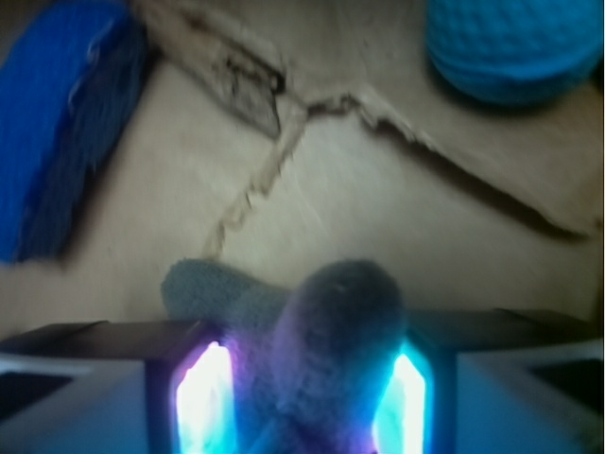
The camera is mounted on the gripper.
From where the picture was taken, the spot at pixel (x=230, y=352) is about 0.072 m away.
From where the picture was taken, the spot at pixel (x=424, y=92) is about 0.075 m away.
Looking through the camera, the spot at pixel (x=226, y=138) is about 0.084 m away.
The distance of the spot at pixel (x=424, y=92) from the spot at pixel (x=522, y=298) is about 0.056 m.
The distance from the camera to the spot at pixel (x=199, y=53) is 0.072 m.
The spot at pixel (x=522, y=298) is at a depth of 0.073 m.
